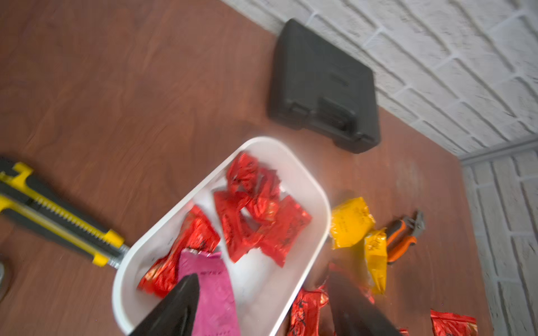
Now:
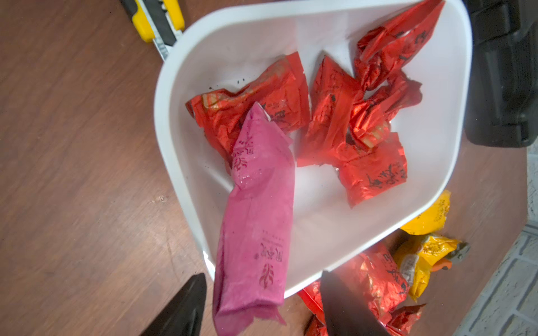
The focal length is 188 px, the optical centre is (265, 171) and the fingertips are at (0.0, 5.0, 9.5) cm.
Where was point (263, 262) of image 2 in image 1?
out of view
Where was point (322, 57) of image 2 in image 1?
[212, 193]
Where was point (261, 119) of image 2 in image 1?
[187, 260]
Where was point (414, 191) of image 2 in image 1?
[315, 227]
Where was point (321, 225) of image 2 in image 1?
[271, 292]
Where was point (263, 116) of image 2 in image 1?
[190, 255]
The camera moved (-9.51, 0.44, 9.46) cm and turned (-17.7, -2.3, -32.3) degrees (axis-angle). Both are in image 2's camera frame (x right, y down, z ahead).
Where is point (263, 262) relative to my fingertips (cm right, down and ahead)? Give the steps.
Same point in image 1: out of view, so can't triangulate
Depth by eye ≈ 9.1 cm
Right of the camera ≈ -0.1 cm
Down from the camera ≈ 4.1 cm
From the fingertips = (right, down, depth) − fingertips = (-0.1, 4.1, 9.1) − (0.0, 5.0, 9.5) = (-0.1, -0.9, -0.4) cm
Between the fingers? maybe
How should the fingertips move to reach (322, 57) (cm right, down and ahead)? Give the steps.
Same point in image 1: (212, 193)
Lens distortion: small
Corrected for the turn = (212, 193) rotated by (17.7, 2.3, 32.3) degrees = (231, 107)
Parallax in x = 231 − 322 = -91 px
Pixels from centre = 231 − 265 = -34 px
Depth = (focal length × move right − pixels from centre × move ahead) ÷ parallax = (188 × (-9.51) − (-34) × 9.46) ÷ (-91) = (-1787.88 − (-321.64)) ÷ (-91) = -1466.24 ÷ (-91) = 16.1 cm
Right of the camera ≈ 4.9 cm
Down from the camera ≈ -9.1 cm
From the fingertips = (right, down, depth) − fingertips = (4.9, -9.1, 16.1) − (0.0, 5.0, 9.5) = (4.9, -14.1, 6.6) cm
Between the fingers? no
